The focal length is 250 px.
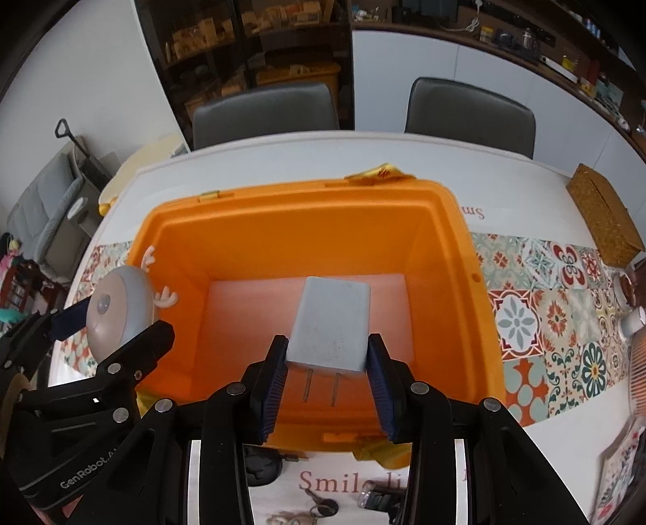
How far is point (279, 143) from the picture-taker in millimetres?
495

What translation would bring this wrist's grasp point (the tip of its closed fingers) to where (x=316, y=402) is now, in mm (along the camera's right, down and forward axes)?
(-12, 90, 102)

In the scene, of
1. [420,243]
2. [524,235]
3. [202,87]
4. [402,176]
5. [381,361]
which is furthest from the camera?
[202,87]

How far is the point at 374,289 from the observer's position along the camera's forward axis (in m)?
0.290

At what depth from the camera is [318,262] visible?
0.276 meters

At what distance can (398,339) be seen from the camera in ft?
0.853

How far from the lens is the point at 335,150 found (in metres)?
0.461

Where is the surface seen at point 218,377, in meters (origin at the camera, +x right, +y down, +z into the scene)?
(-0.125, 0.114, 0.253)

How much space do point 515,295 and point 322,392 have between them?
0.960 ft

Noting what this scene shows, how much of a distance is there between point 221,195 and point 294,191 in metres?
0.070

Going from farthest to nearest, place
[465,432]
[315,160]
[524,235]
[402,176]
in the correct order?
[315,160] > [524,235] > [402,176] > [465,432]

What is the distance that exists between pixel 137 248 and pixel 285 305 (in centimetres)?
17.9

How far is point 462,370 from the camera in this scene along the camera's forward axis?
0.136 metres

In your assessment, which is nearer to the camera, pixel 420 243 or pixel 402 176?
pixel 402 176

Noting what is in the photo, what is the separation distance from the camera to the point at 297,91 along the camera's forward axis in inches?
17.74

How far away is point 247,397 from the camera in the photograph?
74mm

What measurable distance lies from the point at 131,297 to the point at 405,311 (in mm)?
260

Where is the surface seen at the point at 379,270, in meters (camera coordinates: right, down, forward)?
(0.062, -0.009, 0.289)

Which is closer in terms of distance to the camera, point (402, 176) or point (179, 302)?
point (402, 176)

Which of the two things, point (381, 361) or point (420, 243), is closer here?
point (381, 361)

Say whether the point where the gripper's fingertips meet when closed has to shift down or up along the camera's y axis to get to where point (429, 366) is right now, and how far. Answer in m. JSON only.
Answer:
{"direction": "down", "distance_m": 0.043}

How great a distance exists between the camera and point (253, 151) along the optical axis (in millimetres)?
491

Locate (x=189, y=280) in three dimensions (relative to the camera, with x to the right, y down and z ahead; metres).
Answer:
(-0.165, 0.002, 0.267)

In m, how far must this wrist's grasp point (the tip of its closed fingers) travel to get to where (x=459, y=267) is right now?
0.104

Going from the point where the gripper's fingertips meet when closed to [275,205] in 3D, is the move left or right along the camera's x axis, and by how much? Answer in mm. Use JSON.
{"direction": "left", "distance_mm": 45}

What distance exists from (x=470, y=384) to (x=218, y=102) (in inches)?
27.90

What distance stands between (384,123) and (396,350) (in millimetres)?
934
